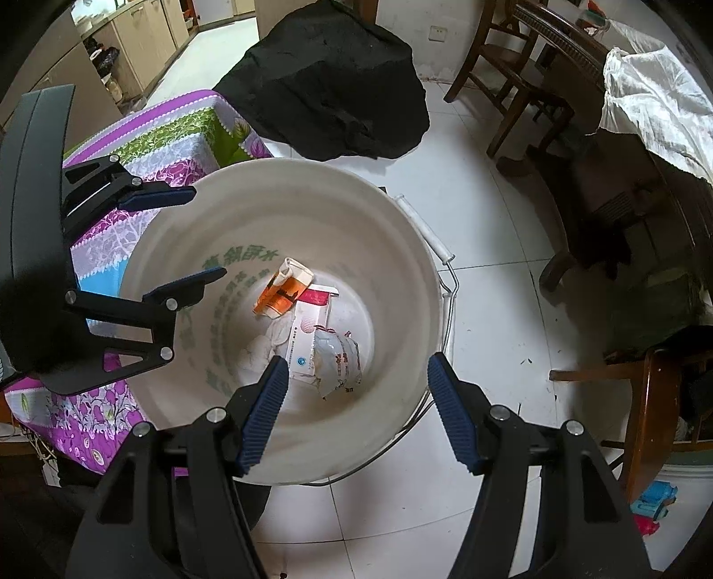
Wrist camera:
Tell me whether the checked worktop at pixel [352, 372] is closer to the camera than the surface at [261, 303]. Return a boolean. I'd need a view that shows the checked worktop, and this one doesn't.
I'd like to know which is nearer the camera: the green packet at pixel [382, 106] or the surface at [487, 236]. This image doesn't seem to have a green packet in it.
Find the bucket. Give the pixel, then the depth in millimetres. [414, 249], 190 mm
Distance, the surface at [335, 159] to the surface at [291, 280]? about 716 mm
